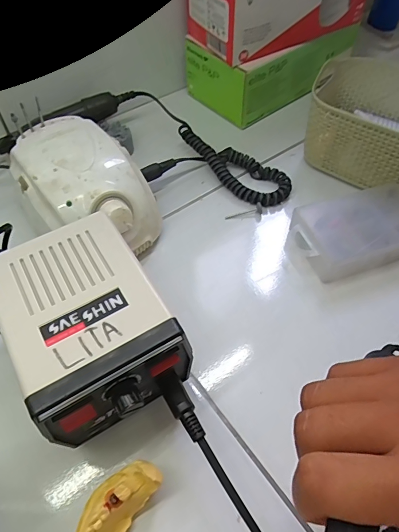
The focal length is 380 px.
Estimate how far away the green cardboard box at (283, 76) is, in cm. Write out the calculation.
Endpoints: (185, 61), (352, 48)
Actual span ~ 22.6 cm
Apparent span = sqrt((352 - 185)**2 + (61 - 48)**2) = 168 px
Distance = focal length * actual span / apparent span = 380 * 22.6 / 168 = 51.1 cm
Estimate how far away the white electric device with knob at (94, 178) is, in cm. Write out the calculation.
Endpoints: (17, 186), (149, 186)
Actual span ~ 12.4 cm
Apparent span = 149 - 17 = 132 px
Distance = focal length * actual span / apparent span = 380 * 12.4 / 132 = 35.7 cm
